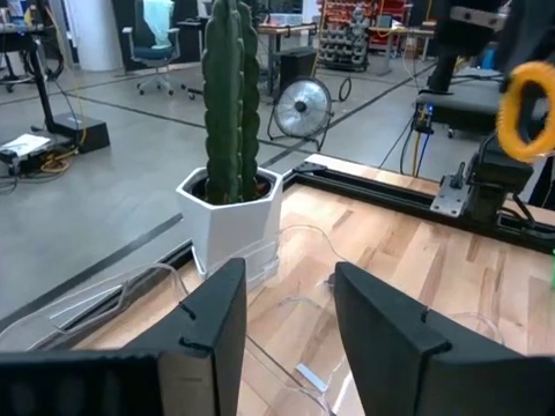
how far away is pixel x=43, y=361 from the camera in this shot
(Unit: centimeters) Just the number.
3.4
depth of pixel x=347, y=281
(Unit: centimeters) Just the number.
9.3
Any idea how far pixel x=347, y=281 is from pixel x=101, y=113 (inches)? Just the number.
183.2
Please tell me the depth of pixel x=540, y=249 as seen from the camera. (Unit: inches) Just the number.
24.9
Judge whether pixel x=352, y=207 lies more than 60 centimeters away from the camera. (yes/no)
yes
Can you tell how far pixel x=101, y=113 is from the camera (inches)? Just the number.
163.2
